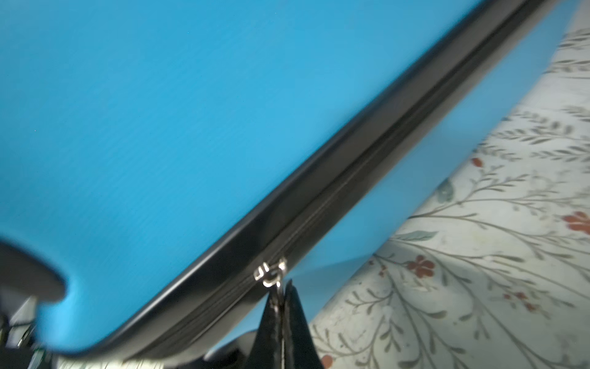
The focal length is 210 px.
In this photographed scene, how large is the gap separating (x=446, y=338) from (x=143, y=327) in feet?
0.530

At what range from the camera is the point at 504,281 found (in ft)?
0.412

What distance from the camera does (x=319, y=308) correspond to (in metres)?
0.154

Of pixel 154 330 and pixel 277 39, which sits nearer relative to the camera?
pixel 277 39

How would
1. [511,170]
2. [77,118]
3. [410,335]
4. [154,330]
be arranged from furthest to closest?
[511,170] > [410,335] > [154,330] > [77,118]

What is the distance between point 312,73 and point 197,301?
8.6 centimetres

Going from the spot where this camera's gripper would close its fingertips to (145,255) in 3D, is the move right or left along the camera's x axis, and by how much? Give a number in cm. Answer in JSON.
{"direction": "left", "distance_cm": 4.2}

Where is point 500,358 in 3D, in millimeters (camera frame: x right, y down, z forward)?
(116, 89, 111)

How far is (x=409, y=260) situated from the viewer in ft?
0.513

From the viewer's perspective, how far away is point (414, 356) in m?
0.127

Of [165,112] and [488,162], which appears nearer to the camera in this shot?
[165,112]

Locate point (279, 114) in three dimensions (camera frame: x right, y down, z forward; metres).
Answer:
(-0.002, -0.018, 0.061)

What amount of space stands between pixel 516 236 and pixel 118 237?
0.697 ft

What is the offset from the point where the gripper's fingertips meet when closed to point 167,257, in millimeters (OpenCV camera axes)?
(-37, -27, -27)

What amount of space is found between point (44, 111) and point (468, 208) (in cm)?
22.3

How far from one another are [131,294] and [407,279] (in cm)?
16.6

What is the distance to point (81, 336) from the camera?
67mm

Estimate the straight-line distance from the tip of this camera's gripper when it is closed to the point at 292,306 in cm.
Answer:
1.8

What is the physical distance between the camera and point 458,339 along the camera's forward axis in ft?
0.400

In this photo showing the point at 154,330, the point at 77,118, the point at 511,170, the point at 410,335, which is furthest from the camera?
the point at 511,170

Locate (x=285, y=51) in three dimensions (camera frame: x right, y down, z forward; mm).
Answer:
(0, -32, 55)

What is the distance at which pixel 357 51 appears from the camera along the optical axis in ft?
0.207

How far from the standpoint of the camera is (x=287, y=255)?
8.8cm

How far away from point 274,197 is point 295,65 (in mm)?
38

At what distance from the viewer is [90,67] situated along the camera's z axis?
0.044 meters

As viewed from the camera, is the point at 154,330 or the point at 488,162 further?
the point at 488,162

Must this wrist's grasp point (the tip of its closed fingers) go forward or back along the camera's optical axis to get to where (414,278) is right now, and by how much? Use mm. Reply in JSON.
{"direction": "forward", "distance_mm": 54}
